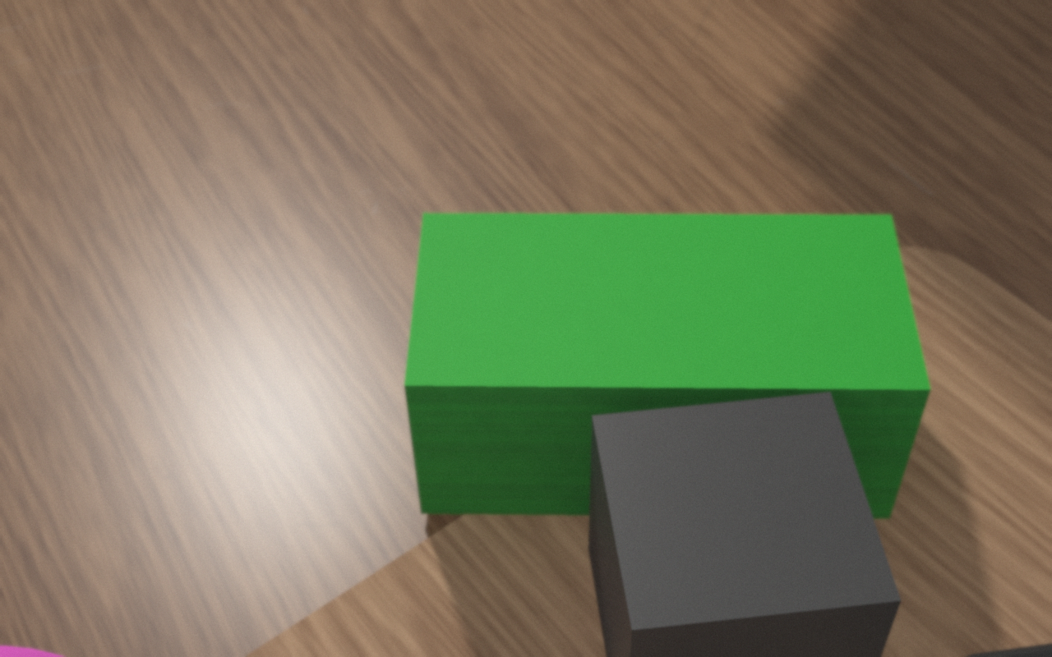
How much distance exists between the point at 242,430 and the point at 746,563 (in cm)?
11.8

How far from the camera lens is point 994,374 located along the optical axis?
0.283 m

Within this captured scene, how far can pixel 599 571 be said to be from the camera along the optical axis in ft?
0.783

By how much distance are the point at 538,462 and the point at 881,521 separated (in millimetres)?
67

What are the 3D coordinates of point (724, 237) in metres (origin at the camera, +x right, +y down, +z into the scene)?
(0.037, -0.017, 0.257)

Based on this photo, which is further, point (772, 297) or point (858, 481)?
point (772, 297)

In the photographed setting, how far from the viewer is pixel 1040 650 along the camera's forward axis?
23.2 centimetres

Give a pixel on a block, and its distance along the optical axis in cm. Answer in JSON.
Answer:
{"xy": [646, 342], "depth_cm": 24.0}

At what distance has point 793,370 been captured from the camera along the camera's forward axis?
0.235 meters

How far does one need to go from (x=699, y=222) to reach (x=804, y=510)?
68 mm

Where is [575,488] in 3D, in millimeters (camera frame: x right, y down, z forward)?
(9, 30, 255)

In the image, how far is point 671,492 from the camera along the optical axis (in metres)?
0.216

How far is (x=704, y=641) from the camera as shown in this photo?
20.5cm

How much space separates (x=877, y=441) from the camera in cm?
24.2

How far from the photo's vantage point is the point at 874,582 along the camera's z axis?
0.670 feet

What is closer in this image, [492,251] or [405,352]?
[492,251]

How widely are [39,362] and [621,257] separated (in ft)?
0.428

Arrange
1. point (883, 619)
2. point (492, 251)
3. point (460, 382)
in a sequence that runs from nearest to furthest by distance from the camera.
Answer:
point (883, 619) < point (460, 382) < point (492, 251)
